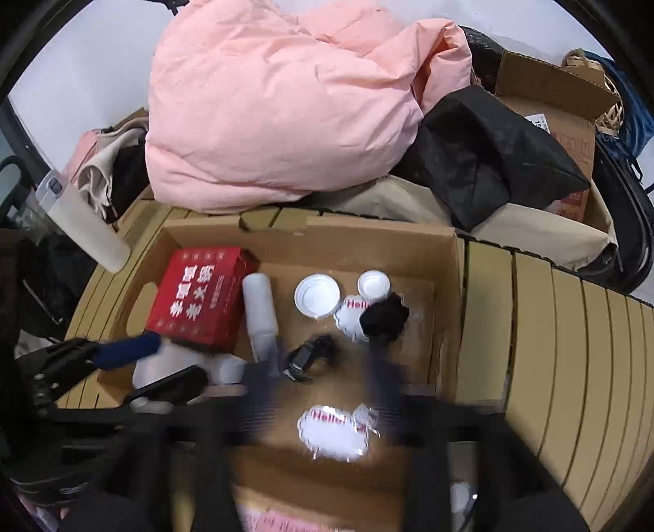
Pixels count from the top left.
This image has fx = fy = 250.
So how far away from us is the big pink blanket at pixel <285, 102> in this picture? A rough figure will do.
~189 mm
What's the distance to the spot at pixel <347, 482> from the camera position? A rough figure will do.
~154 mm
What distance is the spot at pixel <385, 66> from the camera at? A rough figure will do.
~187 mm
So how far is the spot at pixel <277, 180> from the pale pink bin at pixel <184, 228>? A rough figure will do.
No pale pink bin in view
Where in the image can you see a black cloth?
<482, 160>
